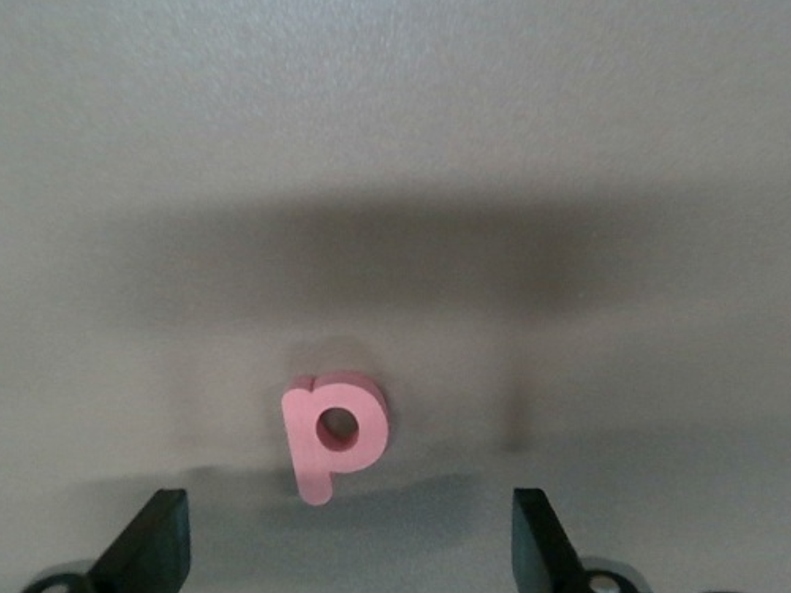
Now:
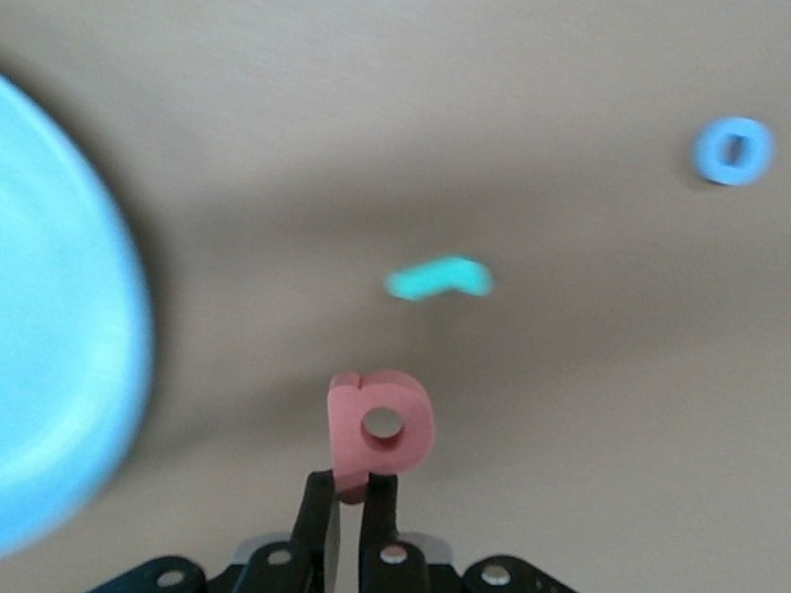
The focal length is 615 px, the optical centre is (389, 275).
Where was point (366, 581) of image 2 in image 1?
on the gripper
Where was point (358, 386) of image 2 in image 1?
moved
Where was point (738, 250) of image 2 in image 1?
out of view
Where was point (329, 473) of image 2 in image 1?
on the gripper
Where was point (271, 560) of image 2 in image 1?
on the gripper
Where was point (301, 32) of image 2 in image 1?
out of view
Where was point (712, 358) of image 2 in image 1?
[430, 183]
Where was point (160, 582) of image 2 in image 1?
on the gripper
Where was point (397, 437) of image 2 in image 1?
moved
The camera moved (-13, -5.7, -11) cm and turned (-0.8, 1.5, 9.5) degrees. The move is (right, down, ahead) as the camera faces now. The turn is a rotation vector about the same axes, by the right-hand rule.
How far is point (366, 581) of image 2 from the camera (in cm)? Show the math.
Same point in image 1: it moves with the camera, so can't triangulate
Estimated depth ~ 10.9 cm
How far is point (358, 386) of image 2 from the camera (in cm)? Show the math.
Same point in image 1: it moved, so can't triangulate
Estimated depth ~ 15.5 cm
